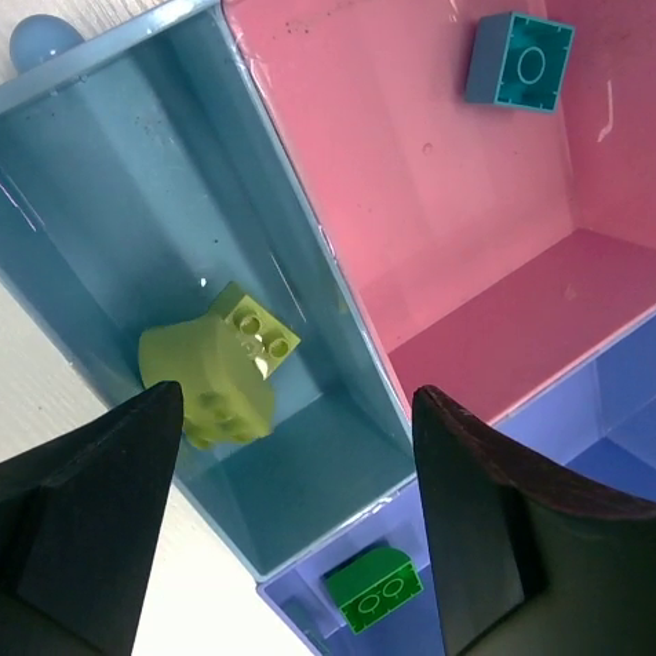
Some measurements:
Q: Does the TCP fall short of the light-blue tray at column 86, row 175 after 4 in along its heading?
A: no
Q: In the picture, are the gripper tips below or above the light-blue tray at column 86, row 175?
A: below
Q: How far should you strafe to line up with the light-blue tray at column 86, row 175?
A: left by 7.2 cm
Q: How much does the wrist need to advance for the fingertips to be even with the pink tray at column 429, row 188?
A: about 11.6 cm
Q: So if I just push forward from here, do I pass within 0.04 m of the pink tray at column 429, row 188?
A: no
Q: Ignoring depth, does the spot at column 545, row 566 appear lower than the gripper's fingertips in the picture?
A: yes
